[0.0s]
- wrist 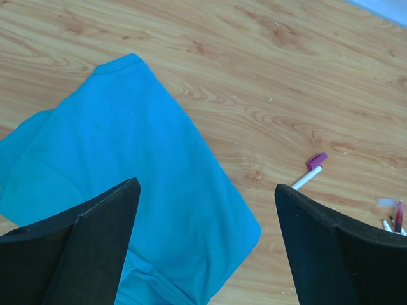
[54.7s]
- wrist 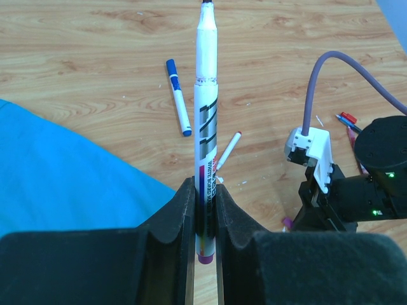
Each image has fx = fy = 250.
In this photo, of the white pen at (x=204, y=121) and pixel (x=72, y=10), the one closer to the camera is the white pen at (x=204, y=121).
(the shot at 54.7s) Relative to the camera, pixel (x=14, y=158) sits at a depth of 30 cm.
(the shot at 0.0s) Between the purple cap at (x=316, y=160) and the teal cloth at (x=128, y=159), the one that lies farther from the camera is the purple cap.
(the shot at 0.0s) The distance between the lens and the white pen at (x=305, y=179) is 39 cm.
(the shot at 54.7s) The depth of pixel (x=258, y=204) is 41 cm.
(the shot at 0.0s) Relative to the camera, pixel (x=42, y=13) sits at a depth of 34 cm.
